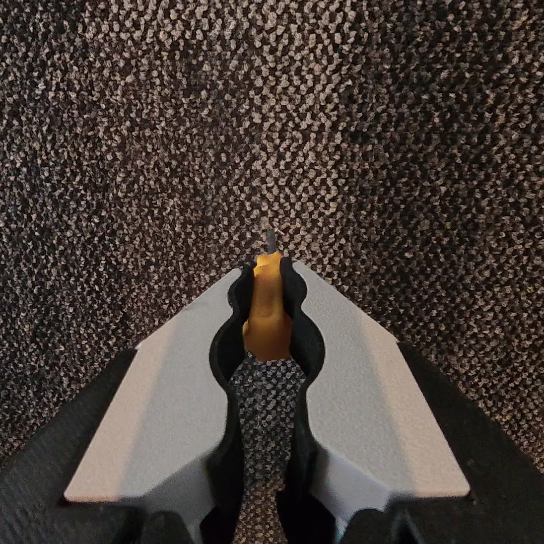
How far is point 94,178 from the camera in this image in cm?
27.8

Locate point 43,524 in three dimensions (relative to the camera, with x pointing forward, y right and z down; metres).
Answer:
(0.057, -0.034, 0.038)

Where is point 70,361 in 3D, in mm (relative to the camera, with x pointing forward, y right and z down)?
(322, -163, 74)

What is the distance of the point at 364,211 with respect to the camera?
0.267m

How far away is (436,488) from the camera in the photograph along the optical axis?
0.062m

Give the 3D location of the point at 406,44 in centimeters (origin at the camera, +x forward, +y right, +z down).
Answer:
(23.9, 7.7, -12.8)

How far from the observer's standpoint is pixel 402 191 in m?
0.262

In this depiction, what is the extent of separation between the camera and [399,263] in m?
0.275

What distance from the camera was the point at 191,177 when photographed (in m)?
0.272

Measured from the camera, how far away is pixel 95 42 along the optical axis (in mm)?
255

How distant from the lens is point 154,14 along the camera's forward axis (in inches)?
9.74

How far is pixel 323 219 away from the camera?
0.271 metres
